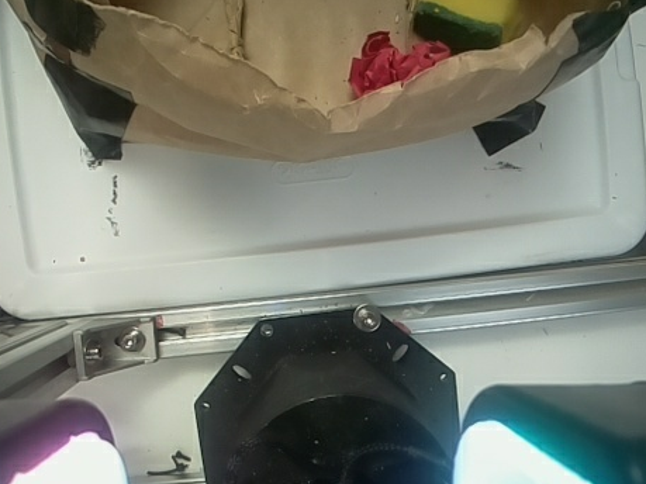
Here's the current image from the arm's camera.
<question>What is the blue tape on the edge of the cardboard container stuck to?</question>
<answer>The tape is black, not blue, and it is stuck to the cardboard and the white plastic surface.</answer>
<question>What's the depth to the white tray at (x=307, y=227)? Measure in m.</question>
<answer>About 0.274 m.</answer>
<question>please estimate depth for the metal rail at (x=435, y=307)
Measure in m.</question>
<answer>About 0.274 m.</answer>
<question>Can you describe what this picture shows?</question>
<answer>A robot gripper's camera looks down at a cardboard container holding a crumpled red item and a yellow and green sponge, set on a white plastic surface beside a metal rail and a black bracket.</answer>
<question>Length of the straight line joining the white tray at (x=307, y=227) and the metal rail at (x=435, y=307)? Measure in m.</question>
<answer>About 0.087 m.</answer>
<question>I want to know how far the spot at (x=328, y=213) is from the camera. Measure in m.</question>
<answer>About 0.275 m.</answer>
